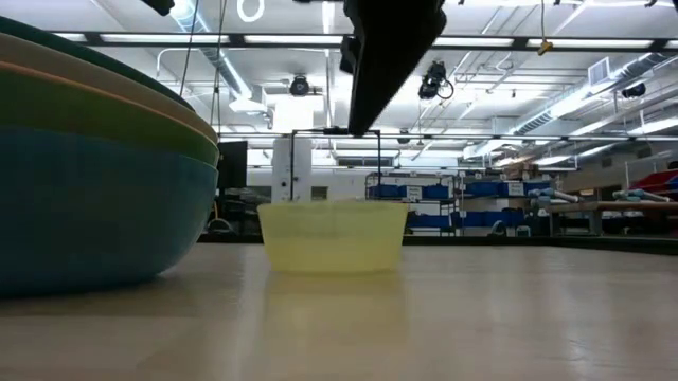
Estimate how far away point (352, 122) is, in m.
0.24
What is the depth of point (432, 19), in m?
0.20
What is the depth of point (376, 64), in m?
0.22
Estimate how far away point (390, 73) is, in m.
0.22
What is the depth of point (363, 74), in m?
0.22
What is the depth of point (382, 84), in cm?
22.0
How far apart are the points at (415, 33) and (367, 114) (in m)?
0.06
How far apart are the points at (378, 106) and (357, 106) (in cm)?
1.4
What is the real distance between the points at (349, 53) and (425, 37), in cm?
6.9
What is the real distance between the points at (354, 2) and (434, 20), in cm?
5.0
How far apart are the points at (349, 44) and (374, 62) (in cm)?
4.9
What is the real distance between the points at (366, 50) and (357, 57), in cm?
3.7
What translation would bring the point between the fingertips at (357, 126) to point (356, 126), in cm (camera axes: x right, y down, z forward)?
0.0, -0.1, 0.7
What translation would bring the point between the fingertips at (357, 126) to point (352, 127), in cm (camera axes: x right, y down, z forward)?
-0.3, 0.0, 0.6
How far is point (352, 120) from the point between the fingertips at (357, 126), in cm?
1.1
